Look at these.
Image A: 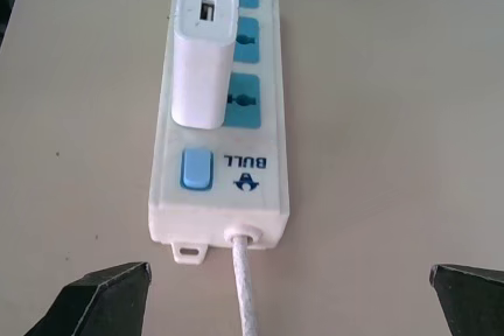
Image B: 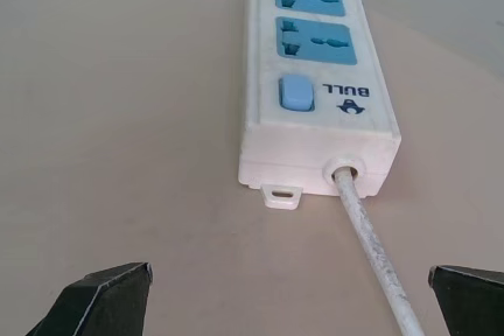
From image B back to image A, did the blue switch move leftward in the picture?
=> yes
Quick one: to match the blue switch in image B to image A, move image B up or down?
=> down
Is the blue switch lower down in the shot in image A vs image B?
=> yes
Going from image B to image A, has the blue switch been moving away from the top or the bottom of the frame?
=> the top
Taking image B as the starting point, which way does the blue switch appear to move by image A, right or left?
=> left
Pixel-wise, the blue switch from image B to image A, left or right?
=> left
